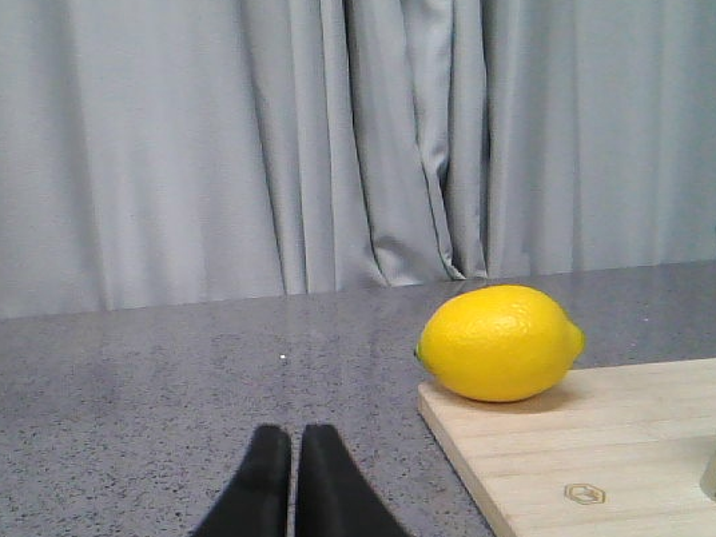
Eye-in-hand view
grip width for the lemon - 76 millimeters
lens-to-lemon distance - 356 millimeters
